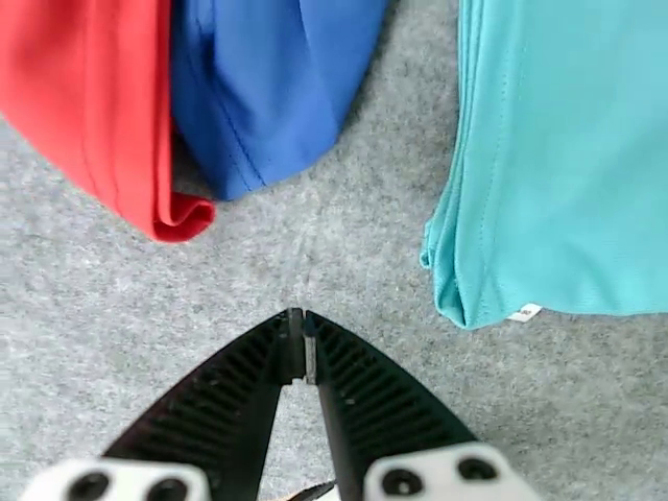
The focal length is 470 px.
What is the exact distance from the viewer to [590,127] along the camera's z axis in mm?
166

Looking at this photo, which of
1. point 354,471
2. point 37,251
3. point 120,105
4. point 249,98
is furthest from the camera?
point 37,251

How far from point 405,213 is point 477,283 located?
0.132ft

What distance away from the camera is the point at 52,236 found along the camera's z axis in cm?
19.5

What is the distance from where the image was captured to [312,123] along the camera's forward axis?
0.160 meters

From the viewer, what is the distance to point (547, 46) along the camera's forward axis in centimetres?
15.6

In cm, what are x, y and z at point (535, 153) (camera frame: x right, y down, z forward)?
(7.6, -3.2, 16.8)

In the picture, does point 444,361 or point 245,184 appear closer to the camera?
point 245,184

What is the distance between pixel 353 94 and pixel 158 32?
63mm

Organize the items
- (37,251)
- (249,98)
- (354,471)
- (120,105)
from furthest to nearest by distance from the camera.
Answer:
(37,251) → (249,98) → (120,105) → (354,471)

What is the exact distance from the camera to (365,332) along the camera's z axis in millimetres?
210

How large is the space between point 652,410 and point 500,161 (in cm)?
15.6

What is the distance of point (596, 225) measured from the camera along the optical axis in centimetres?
17.8

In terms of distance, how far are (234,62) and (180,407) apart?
10.3 centimetres

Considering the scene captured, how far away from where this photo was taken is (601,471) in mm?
237

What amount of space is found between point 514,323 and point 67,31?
19.2 centimetres

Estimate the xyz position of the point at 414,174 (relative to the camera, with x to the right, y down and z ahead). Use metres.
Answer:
(0.036, -0.027, 0.183)

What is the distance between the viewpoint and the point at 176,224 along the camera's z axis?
0.150 meters

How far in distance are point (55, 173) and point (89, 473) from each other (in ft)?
0.473

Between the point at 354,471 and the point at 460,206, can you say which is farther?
the point at 460,206

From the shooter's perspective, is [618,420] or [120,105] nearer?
[120,105]

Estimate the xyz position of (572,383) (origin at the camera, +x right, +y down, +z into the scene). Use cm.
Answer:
(11.5, 6.3, 21.8)

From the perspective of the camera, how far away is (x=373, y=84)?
0.170 metres
